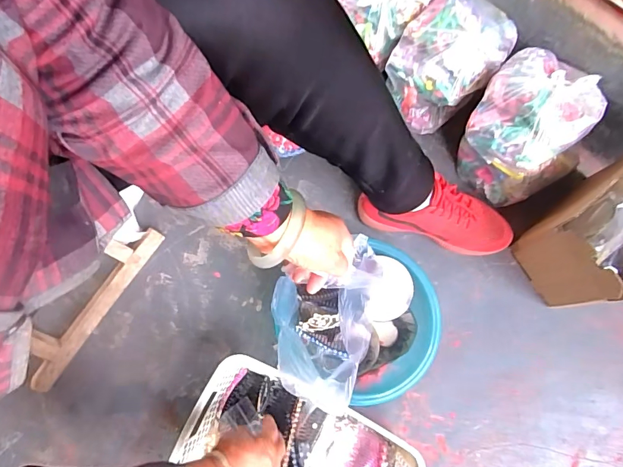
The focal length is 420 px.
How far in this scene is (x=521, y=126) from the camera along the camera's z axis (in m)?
0.549

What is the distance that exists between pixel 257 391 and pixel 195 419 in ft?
0.353

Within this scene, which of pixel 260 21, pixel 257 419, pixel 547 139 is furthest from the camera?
pixel 257 419

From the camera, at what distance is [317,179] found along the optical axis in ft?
2.291

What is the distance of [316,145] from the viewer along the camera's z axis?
0.457 metres

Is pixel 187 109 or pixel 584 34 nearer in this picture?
pixel 187 109

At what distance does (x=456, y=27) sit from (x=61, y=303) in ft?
2.357

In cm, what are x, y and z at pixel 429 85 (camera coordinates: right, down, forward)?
(17.3, -21.8, 62.0)

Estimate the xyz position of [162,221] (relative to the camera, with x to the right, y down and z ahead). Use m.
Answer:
(-0.247, -0.019, 0.691)

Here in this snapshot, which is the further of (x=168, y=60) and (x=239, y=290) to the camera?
(x=239, y=290)

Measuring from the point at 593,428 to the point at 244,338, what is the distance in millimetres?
547

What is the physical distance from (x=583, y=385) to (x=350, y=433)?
1.214ft

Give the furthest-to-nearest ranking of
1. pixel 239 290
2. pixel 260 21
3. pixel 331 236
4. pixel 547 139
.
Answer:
pixel 239 290 > pixel 547 139 > pixel 331 236 > pixel 260 21

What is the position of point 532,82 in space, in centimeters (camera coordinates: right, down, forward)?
(27.9, -19.1, 53.5)

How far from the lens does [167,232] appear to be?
68.5 centimetres

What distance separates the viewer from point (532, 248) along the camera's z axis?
24.56 inches

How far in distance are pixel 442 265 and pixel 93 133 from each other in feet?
1.794

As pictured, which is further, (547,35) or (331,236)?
(547,35)

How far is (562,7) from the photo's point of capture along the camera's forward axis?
56.7 centimetres

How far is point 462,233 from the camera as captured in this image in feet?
2.072

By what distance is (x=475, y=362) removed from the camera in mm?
643

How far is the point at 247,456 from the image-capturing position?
17.94 inches

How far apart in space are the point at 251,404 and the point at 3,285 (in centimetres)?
47.1
